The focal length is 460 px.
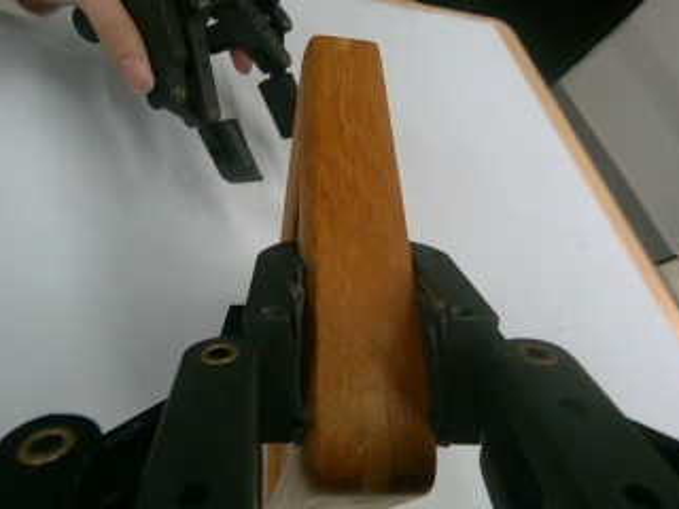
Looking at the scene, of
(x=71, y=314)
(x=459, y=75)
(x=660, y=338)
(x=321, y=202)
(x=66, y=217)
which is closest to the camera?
(x=321, y=202)

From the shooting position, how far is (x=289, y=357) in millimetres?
74

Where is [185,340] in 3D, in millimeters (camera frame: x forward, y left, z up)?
(243, 83, -46)

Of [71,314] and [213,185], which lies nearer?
[71,314]

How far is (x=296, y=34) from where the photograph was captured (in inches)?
15.45

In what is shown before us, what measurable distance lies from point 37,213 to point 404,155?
263mm

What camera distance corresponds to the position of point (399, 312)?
0.088m

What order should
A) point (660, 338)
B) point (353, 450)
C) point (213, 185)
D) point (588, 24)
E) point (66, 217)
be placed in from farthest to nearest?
point (588, 24) → point (660, 338) → point (213, 185) → point (66, 217) → point (353, 450)

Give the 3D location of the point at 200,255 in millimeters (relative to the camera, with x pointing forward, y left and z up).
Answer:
(269, 82, -1)

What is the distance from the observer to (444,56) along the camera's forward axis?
47.0 centimetres

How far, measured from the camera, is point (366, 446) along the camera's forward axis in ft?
0.245

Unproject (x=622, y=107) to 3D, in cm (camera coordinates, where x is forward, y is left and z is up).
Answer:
(169.7, -100.6, 52.6)

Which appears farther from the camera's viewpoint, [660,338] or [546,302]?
[660,338]

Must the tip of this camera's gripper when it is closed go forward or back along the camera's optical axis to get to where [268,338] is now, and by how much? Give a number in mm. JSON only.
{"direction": "back", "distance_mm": 39}

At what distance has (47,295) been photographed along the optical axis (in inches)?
8.80

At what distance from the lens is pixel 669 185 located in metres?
1.626

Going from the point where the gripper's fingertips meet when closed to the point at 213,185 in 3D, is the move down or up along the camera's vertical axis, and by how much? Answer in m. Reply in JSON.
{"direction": "up", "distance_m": 0.051}

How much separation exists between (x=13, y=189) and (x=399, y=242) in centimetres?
24.1

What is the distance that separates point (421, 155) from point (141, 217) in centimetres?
22.9

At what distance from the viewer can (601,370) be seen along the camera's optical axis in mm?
359

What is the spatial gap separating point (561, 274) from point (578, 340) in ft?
0.185

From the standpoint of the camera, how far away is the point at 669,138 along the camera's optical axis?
5.242 feet

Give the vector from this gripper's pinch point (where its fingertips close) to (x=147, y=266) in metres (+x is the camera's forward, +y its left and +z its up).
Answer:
(0.139, 0.109, 0.000)

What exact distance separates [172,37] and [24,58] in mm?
140

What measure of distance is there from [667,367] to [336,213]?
0.410 meters

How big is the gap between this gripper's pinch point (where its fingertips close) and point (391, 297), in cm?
2.5
